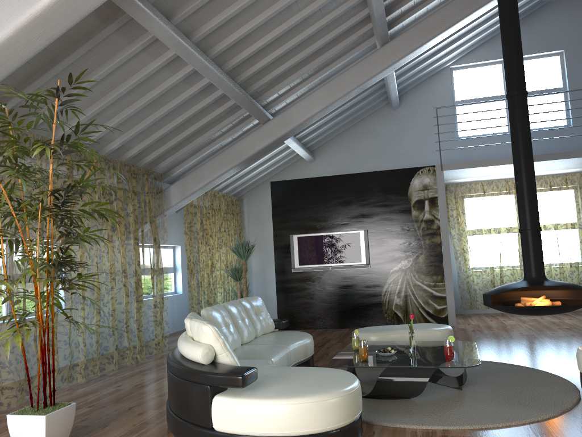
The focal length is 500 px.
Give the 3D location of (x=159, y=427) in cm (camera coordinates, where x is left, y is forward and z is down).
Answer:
(96, 369, 153)

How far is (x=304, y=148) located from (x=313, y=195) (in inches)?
53.6

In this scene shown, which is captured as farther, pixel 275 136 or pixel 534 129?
pixel 534 129

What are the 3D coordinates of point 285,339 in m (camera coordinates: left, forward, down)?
(0.06, 5.03, 1.21)

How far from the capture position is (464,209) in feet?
48.3

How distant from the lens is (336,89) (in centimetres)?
712

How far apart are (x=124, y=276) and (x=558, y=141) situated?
34.1 feet

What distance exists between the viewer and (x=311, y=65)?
698 centimetres

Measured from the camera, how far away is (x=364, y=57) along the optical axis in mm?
7680

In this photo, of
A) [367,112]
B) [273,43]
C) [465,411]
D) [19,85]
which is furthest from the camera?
[367,112]

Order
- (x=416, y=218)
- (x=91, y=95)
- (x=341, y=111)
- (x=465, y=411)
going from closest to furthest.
1. (x=465, y=411)
2. (x=91, y=95)
3. (x=416, y=218)
4. (x=341, y=111)

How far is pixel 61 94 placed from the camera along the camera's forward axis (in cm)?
491

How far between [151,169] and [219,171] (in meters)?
1.01

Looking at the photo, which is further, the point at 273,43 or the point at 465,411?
the point at 273,43

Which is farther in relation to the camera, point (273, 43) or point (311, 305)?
point (311, 305)

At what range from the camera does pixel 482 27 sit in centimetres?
899

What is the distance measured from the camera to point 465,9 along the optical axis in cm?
675

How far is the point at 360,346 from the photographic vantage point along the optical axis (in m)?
4.16

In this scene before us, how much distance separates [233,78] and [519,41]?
11.5 feet

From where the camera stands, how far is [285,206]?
8.86 meters

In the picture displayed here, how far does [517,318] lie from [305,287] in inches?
141

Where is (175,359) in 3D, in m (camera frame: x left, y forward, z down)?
(0.82, 3.57, 1.00)

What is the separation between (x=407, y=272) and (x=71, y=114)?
5.52m
